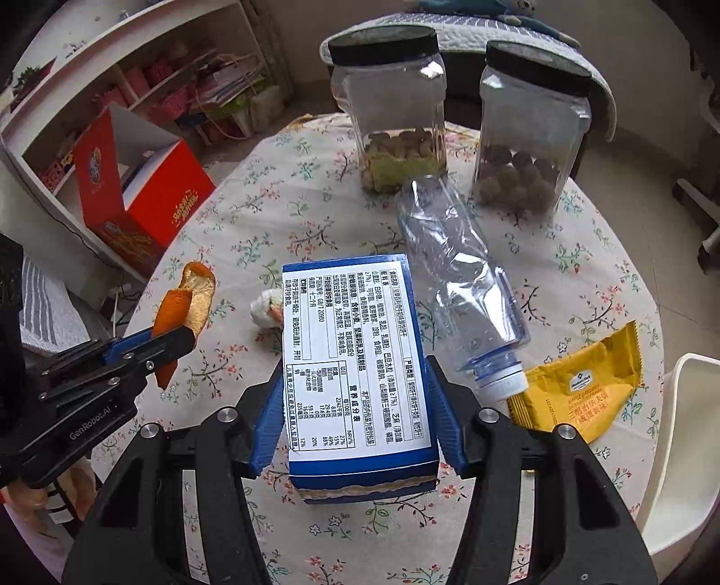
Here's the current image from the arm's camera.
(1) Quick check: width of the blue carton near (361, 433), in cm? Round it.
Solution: ~5 centimeters
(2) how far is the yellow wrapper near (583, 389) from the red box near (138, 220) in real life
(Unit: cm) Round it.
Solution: ~76 centimeters
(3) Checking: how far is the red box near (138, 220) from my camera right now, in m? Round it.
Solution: ~0.45 meters
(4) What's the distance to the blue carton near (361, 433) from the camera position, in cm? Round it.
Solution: ~9 centimeters
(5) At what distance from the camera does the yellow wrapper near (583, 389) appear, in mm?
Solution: ~150 millimeters
